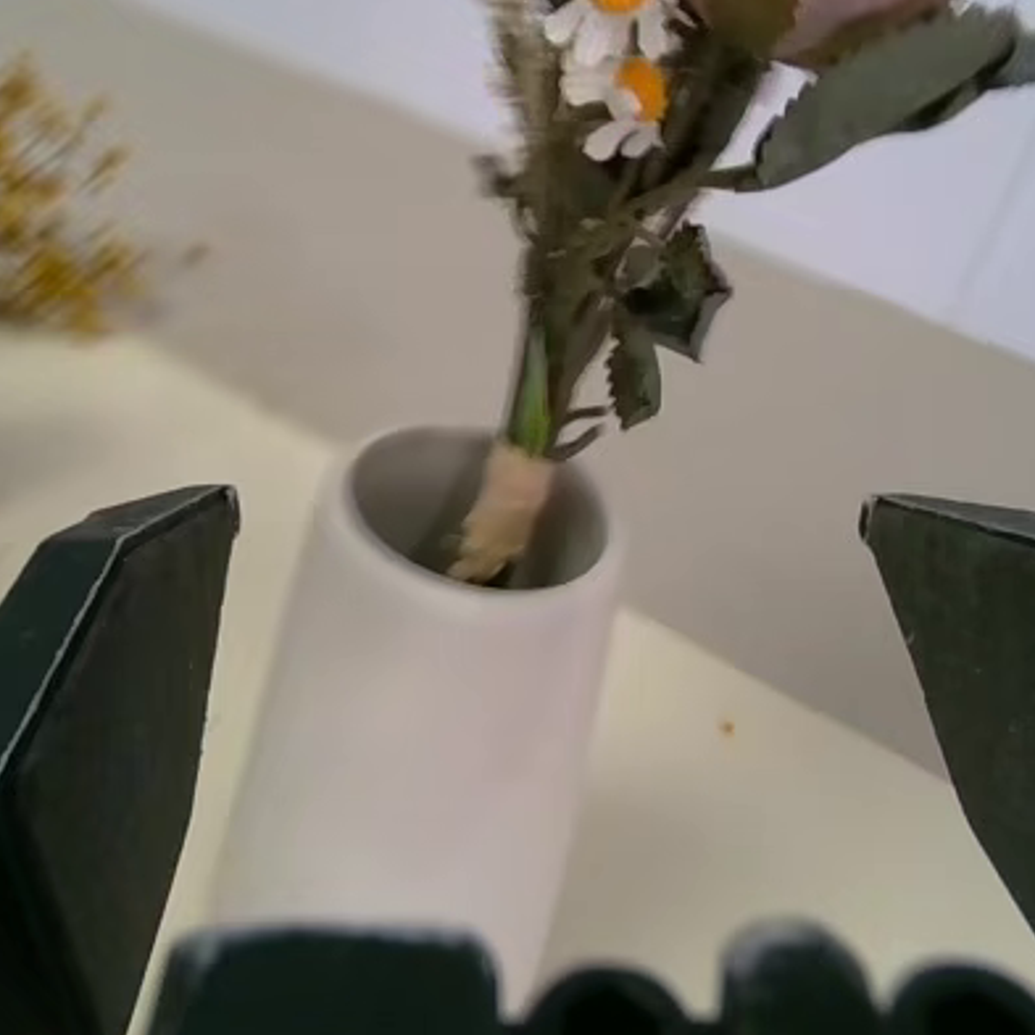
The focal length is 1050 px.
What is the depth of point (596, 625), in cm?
18.0
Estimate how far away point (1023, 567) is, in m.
0.078
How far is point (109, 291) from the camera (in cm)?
50.1
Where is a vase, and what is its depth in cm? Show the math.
Pixel: (409, 796)
Endpoints: (278, 659), (588, 742)
Size in the image = sqrt((588 - 278)^2 + (742 - 659)^2) = 321 px
Physical size: about 5.9 cm
Depth = focal length * physical size / size in the image = 1050 * 5.9 / 321 = 19.3 cm
